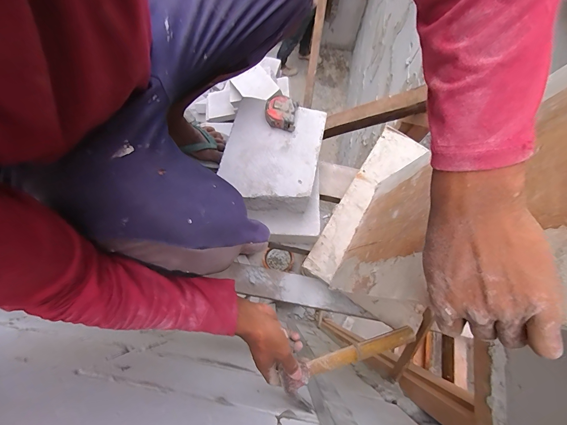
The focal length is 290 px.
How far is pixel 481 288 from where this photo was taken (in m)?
0.211

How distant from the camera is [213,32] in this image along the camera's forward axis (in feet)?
1.550

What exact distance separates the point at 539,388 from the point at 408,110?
0.715 m

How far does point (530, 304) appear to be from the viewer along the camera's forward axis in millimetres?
195

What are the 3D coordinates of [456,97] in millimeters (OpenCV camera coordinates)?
(115, -76, 191)

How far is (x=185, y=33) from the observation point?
449 millimetres

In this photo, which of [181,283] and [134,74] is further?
[181,283]

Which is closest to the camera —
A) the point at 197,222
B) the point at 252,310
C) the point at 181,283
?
the point at 197,222

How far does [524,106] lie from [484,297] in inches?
5.20

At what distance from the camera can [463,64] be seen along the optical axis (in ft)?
0.603

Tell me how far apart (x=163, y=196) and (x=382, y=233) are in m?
0.402

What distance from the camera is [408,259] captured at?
1.357 ft

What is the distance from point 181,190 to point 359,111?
0.783 m

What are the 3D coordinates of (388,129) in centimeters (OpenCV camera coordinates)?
(29.1, -23.0, 79.8)

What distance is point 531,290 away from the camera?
19.6 centimetres

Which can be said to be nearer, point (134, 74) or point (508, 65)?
point (508, 65)

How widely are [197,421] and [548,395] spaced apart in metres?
0.460

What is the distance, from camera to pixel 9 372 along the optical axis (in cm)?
43.0

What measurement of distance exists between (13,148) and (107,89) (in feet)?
0.359

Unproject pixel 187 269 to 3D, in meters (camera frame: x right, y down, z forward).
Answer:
(-0.114, 0.068, 0.341)

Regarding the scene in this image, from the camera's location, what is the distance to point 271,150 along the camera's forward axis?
2.031ft

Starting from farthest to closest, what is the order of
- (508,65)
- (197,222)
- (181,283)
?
(181,283)
(197,222)
(508,65)

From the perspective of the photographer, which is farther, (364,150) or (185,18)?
(364,150)
